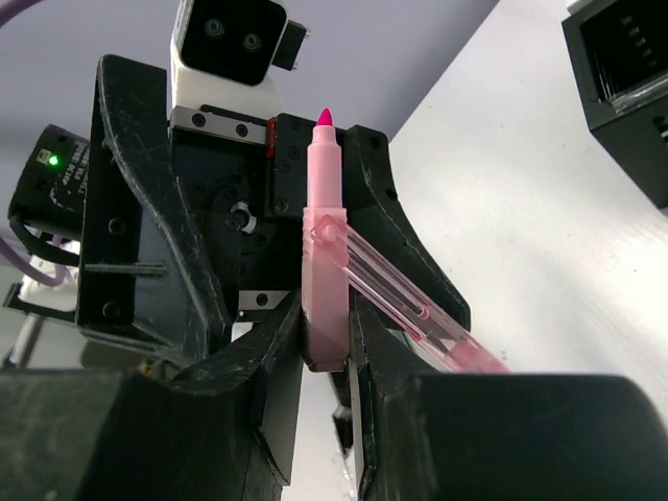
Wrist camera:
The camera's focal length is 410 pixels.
Between the point at <471, 175> and the point at <438, 32>, the more distant from the lens is the point at <438, 32>.
The point at <378, 75> lies at roughly 24.9 inches from the camera.
The distance from the camera to the point at <617, 229> is 13.5 inches.
From the camera's viewpoint, the farther of the point at <261, 266> and the point at <328, 218> is the point at <261, 266>.
The range from the camera to the point at <364, 34> is 23.4 inches.
